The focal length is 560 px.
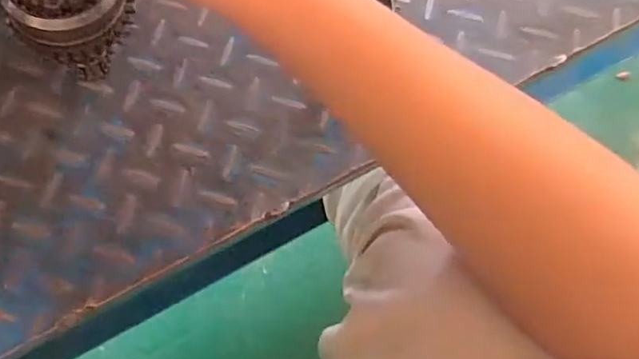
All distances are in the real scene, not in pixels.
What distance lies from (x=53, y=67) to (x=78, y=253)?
14.1cm

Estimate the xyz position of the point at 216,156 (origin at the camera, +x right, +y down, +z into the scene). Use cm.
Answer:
(-7.6, -1.7, 39.1)

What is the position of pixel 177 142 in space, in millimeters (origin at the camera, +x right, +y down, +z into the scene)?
(-103, -26, 387)

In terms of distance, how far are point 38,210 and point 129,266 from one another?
0.240 ft

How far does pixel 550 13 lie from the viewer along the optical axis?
46.0 cm

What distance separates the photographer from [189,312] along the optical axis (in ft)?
3.307

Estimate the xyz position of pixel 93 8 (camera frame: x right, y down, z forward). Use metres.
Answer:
(-0.127, -0.096, 0.287)

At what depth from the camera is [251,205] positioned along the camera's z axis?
0.382 meters

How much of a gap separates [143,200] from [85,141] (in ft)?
0.199

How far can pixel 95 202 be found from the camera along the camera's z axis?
0.364 metres

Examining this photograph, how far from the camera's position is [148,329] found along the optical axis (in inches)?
38.36

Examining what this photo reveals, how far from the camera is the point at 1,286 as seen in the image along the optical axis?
1.105 ft

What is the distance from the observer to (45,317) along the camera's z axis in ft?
1.110

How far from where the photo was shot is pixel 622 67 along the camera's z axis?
4.024ft

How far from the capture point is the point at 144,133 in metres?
0.383

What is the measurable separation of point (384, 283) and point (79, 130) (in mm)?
229
